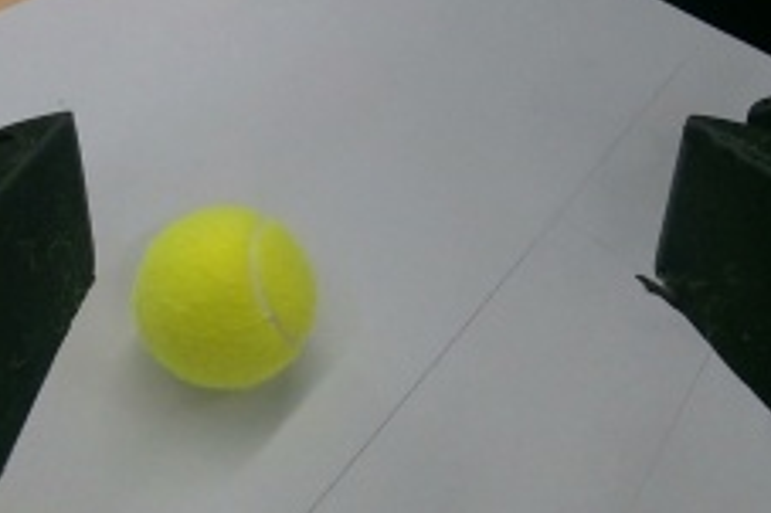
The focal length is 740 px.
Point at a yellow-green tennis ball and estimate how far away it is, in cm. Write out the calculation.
Position in the image: (225, 273)
Edge pixels: (134, 298), (314, 298)
Size in pixels = 314 - 134 = 180 px
Real size ≈ 6.2 cm
Depth = focal length · real size / size in pixels = 740 · 6.2 / 180 = 25.5 cm
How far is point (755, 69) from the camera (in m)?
0.49
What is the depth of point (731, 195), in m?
0.09
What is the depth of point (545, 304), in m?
0.34
